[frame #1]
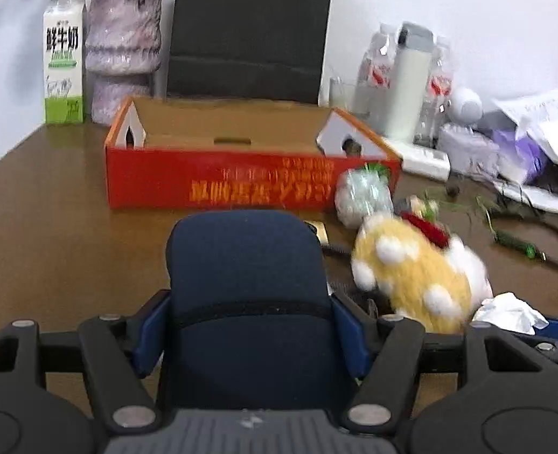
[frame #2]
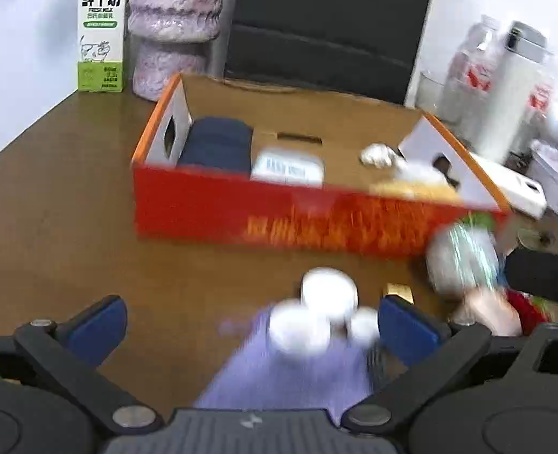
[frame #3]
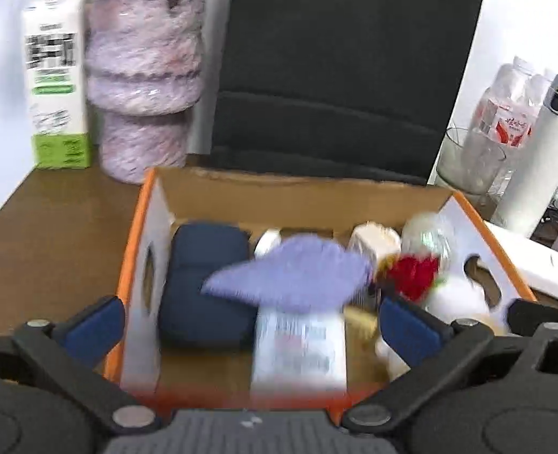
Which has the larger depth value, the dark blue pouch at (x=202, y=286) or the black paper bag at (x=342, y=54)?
the black paper bag

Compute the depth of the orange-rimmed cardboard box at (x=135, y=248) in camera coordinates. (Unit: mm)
275 mm

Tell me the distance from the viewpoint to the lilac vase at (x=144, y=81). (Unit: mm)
372 mm

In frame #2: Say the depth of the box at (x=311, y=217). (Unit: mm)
311 mm

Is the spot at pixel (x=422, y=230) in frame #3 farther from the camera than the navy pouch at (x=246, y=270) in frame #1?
yes

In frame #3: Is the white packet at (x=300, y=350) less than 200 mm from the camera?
no

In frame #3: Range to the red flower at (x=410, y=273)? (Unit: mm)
341 mm

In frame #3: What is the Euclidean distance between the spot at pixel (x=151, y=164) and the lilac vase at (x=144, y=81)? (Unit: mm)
105 mm

